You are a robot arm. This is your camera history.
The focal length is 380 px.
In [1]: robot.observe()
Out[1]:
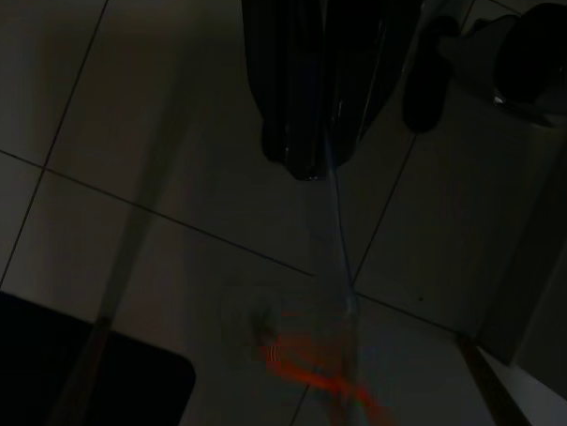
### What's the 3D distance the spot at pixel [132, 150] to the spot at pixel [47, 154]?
The 3D distance between the spot at pixel [132, 150] and the spot at pixel [47, 154] comes to 0.145 m.

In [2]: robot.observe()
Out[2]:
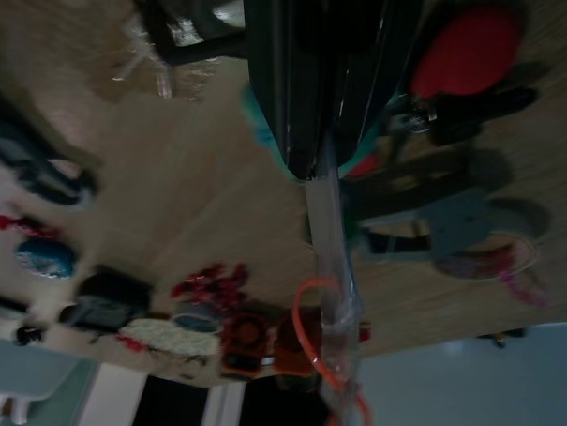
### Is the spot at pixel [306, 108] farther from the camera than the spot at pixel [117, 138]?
No

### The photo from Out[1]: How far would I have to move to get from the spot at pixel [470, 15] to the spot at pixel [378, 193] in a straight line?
Between the spot at pixel [470, 15] and the spot at pixel [378, 193], the distance is 0.308 m.

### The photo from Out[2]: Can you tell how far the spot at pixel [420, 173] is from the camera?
The camera is separated from the spot at pixel [420, 173] by 0.280 m.

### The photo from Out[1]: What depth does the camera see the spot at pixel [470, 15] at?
The distance between the lens and the spot at pixel [470, 15] is 0.580 m.

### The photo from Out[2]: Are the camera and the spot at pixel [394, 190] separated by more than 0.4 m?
No

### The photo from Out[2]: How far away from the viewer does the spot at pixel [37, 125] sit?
Relative to the camera, the spot at pixel [37, 125] sits at a depth of 0.278 m.

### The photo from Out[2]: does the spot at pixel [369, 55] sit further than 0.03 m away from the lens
Yes

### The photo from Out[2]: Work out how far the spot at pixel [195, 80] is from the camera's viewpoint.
The spot at pixel [195, 80] sits 0.228 m from the camera.

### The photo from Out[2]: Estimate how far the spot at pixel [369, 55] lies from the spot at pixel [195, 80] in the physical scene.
The distance separating the spot at pixel [195, 80] and the spot at pixel [369, 55] is roughly 0.184 m.

